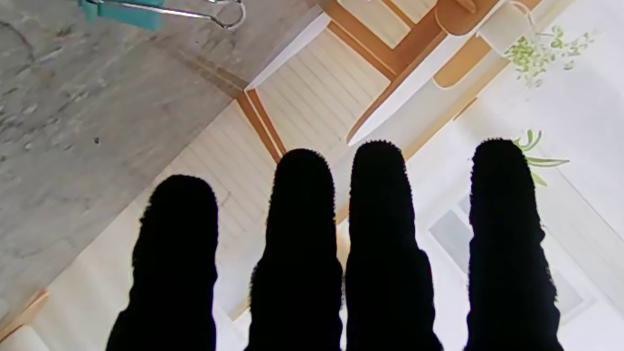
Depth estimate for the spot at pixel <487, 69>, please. 45.5 centimeters
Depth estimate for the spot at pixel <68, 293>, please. 64.2 centimeters
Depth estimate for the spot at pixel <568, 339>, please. 45.0 centimeters
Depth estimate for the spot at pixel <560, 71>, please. 42.4 centimeters
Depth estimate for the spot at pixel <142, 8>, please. 20.5 centimeters
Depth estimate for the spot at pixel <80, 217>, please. 49.1 centimeters
